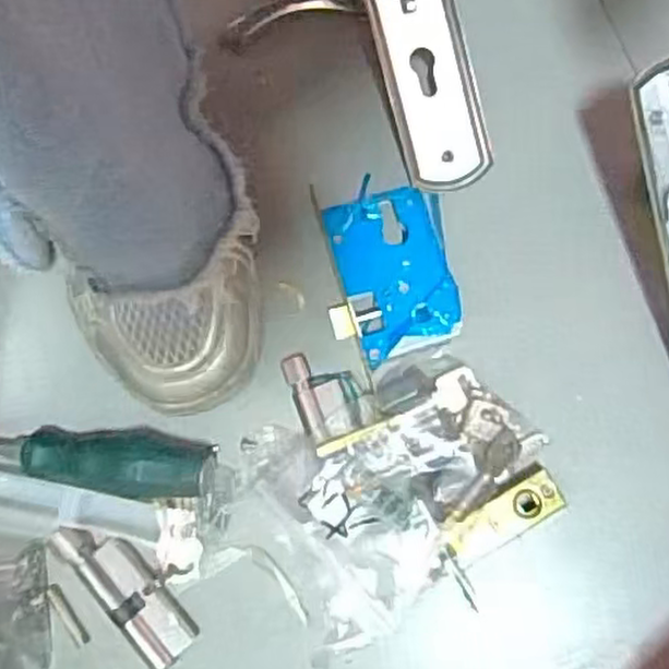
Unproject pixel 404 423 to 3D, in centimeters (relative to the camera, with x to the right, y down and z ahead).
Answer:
(3.7, 4.7, 42.8)

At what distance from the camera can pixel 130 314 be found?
41.4 centimetres

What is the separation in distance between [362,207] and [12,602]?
0.910 ft

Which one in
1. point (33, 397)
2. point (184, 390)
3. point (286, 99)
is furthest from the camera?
point (33, 397)

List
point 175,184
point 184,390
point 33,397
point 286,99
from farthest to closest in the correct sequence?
point 33,397, point 286,99, point 184,390, point 175,184

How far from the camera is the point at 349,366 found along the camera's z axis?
1.461 feet

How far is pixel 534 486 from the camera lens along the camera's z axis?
42.0cm

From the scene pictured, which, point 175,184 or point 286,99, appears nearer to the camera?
point 175,184

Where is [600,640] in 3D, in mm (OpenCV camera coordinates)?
(137, 156, 418)

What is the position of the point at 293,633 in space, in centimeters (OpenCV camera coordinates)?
(-2.1, 15.4, 43.3)

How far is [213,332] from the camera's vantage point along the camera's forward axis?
414 mm

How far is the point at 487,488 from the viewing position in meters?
0.413

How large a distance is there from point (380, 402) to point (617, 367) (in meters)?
0.132

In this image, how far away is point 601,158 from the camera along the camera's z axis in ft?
1.512

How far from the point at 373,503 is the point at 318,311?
11.1cm

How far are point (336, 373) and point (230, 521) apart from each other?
96mm

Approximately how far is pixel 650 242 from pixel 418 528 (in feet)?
0.676

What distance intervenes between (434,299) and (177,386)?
0.145 m

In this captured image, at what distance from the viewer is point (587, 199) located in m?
0.457

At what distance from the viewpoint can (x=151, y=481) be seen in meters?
0.419

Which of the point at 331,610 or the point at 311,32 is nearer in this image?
the point at 331,610

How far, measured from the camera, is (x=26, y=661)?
0.437 metres

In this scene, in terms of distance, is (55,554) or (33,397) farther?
(33,397)
